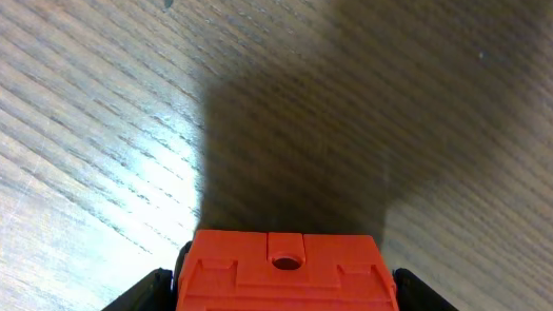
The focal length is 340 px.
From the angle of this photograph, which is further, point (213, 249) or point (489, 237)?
point (489, 237)

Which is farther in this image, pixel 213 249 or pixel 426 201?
pixel 426 201

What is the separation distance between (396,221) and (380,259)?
1.48 inches

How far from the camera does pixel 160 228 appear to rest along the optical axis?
0.117 meters

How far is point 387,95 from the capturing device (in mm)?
108

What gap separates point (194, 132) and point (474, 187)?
0.096 m

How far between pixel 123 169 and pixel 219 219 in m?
0.036

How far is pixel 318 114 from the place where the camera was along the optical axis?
10.9 centimetres

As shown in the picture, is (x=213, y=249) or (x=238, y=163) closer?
(x=213, y=249)

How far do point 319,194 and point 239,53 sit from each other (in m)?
0.052

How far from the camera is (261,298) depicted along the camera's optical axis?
7.3cm

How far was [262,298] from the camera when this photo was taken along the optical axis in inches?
2.87

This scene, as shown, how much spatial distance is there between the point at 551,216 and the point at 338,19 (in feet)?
0.333

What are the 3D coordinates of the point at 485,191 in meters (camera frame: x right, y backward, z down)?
(0.071, -0.117, 0.012)

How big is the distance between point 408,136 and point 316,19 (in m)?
0.047

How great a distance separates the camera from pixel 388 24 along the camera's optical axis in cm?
10.3

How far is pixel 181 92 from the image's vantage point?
0.107 m

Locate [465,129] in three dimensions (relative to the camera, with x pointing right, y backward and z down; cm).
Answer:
(6.1, -11.1, -0.8)

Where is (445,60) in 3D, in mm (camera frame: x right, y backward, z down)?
(52, -106, -29)

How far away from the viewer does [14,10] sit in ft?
0.327

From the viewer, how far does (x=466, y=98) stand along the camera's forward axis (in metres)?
0.109
